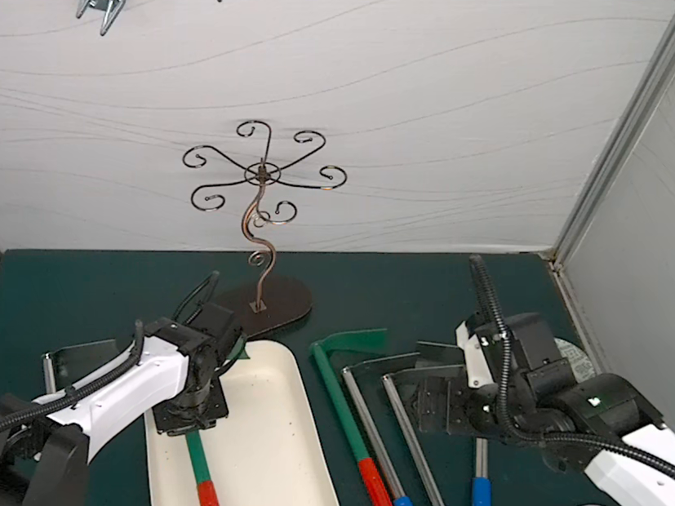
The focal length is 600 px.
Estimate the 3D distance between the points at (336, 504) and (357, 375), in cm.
26.8
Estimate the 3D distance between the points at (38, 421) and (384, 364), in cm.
65.8
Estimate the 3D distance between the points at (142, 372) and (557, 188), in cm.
93.5
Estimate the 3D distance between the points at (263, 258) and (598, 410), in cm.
62.1
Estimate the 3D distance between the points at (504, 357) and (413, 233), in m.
0.691
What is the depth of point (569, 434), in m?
0.515
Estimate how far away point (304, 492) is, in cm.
91.4
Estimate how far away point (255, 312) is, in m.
1.126
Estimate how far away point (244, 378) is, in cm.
102.9
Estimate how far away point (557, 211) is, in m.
1.197
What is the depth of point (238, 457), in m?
0.957
